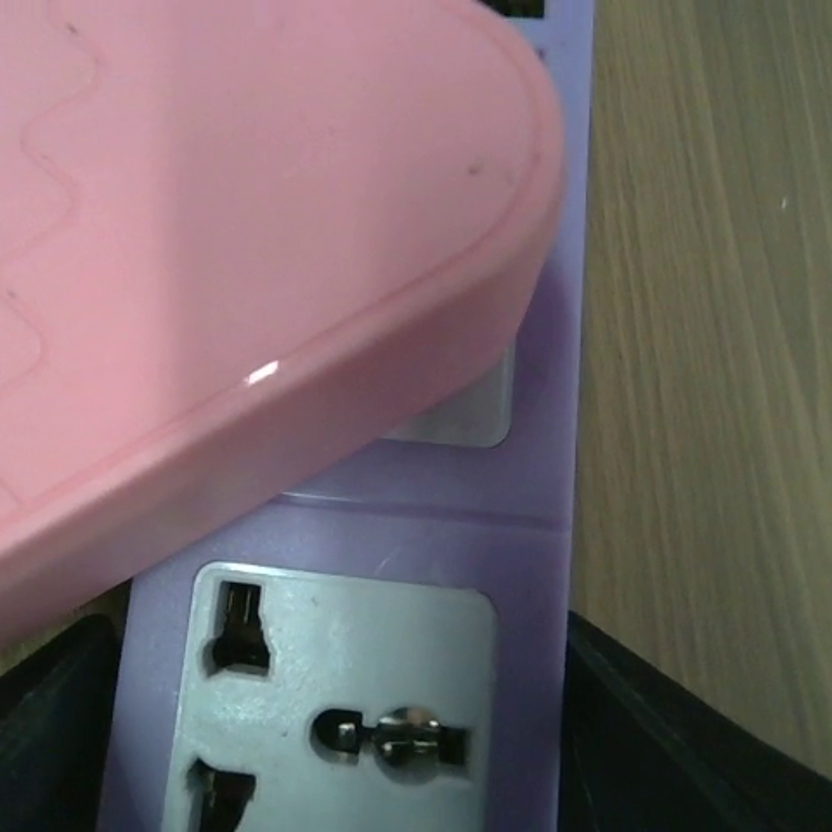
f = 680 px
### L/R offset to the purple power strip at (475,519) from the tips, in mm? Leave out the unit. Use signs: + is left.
-16

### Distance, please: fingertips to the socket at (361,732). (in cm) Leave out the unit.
2.3

